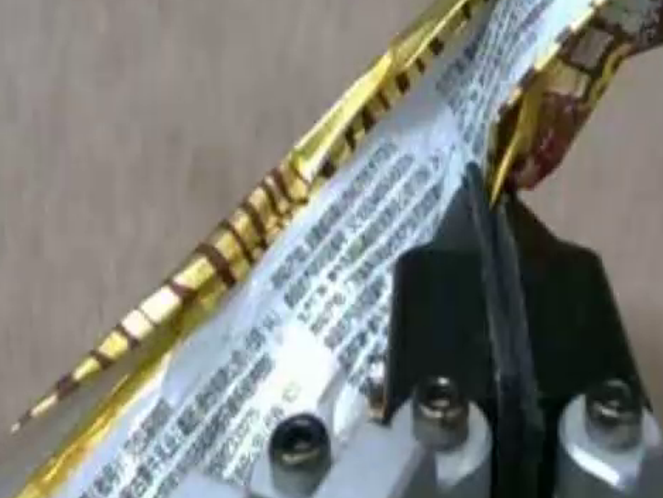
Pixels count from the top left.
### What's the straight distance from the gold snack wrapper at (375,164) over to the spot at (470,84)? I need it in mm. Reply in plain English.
Straight-line distance, the gold snack wrapper at (375,164) to the spot at (470,84): 25 mm.

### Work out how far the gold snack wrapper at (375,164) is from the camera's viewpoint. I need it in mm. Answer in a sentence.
In camera coordinates, the gold snack wrapper at (375,164) has a depth of 152 mm.

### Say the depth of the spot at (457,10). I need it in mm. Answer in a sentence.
The spot at (457,10) sits 154 mm from the camera.

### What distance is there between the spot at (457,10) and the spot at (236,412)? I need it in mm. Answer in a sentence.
The spot at (457,10) and the spot at (236,412) sit about 81 mm from each other.

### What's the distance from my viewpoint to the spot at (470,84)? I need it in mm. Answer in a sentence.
The spot at (470,84) lies at roughly 149 mm from the camera.

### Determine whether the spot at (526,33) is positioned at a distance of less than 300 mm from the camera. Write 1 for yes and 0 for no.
1

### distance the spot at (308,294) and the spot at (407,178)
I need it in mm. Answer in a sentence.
A straight line from the spot at (308,294) to the spot at (407,178) would be 28 mm long.

